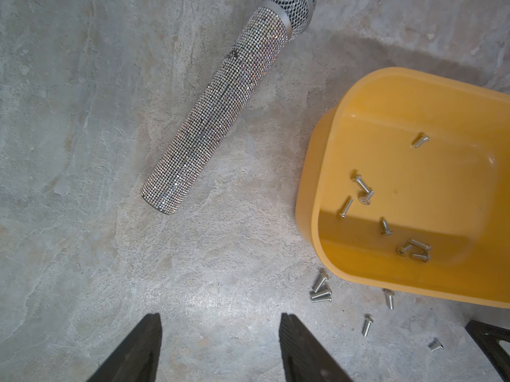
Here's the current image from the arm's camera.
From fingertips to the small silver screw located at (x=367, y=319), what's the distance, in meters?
0.250 m.
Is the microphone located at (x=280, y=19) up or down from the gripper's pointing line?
Up.
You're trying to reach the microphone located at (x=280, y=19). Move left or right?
Right.
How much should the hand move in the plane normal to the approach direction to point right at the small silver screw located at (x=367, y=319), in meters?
Right 0.172 m, down 0.148 m.
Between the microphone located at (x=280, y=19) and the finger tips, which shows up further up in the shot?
The microphone located at (x=280, y=19).
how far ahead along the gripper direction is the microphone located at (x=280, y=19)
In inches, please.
6.1 in.
